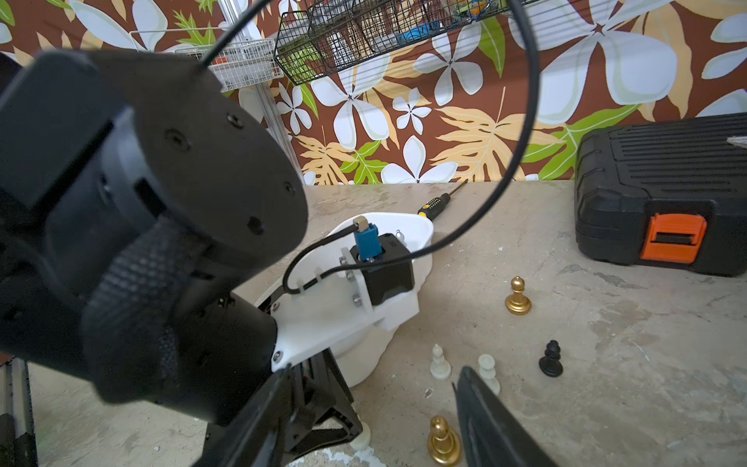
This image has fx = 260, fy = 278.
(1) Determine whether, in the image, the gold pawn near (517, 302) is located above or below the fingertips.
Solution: Above
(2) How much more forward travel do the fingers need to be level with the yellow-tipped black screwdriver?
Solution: 39.7 centimetres
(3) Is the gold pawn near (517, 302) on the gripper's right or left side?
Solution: Right
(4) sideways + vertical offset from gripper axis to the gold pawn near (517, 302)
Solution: 15.6 centimetres to the right, 10.2 centimetres down
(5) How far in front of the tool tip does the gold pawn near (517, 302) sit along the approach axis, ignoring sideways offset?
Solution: 16.2 centimetres
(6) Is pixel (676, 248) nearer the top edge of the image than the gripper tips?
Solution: Yes
